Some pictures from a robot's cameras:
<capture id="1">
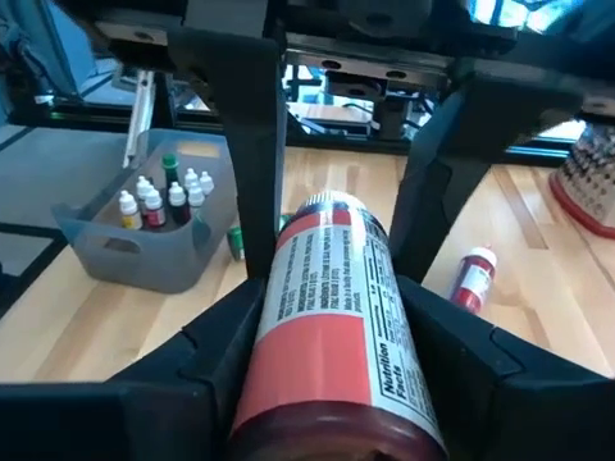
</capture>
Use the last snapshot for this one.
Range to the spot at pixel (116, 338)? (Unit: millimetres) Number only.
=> 362
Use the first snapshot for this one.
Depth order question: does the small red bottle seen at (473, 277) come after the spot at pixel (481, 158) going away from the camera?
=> yes
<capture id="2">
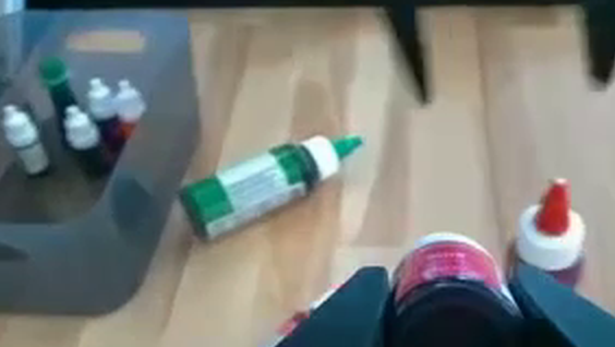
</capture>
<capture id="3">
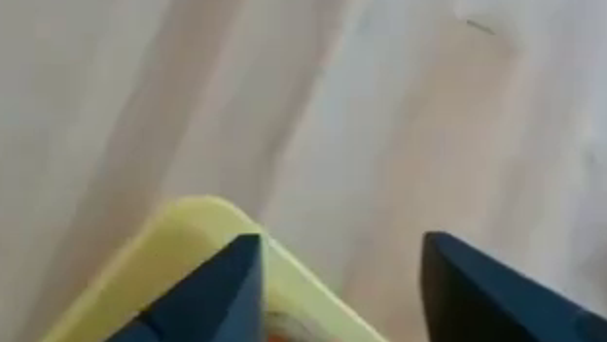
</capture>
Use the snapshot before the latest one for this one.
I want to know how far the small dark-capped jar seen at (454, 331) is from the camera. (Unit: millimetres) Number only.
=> 86
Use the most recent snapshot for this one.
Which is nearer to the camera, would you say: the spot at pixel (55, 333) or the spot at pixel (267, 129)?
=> spot at pixel (55, 333)
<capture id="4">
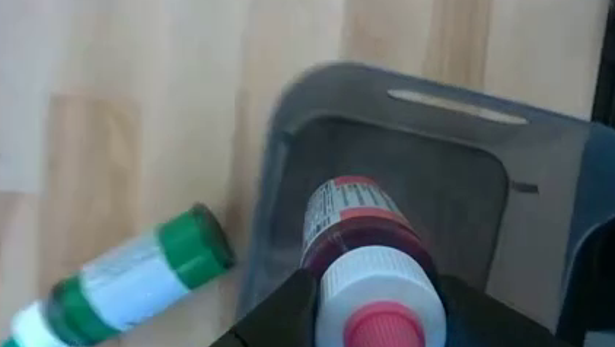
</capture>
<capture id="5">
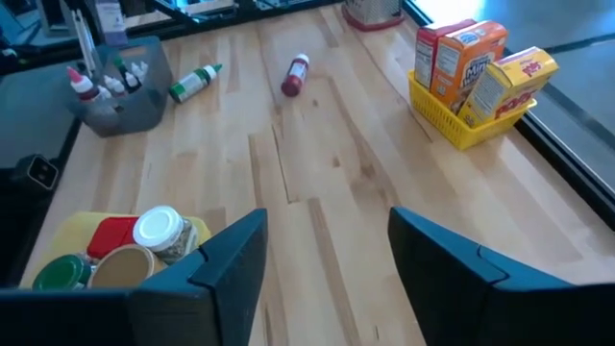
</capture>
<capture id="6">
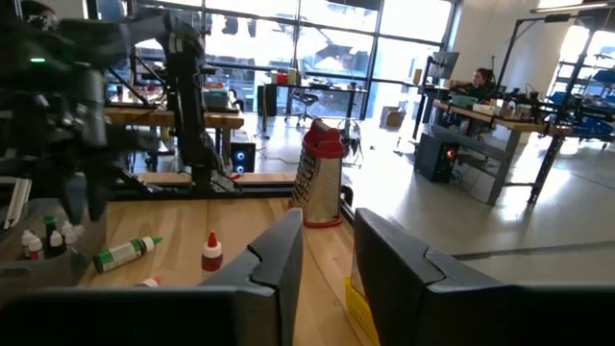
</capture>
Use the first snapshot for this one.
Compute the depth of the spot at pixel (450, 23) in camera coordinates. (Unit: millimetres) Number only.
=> 110
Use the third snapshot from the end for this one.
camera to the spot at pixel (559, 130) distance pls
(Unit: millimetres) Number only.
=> 180
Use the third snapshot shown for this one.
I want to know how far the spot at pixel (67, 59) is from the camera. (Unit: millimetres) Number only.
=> 250
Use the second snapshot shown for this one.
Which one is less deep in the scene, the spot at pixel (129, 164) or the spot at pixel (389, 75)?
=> spot at pixel (129, 164)
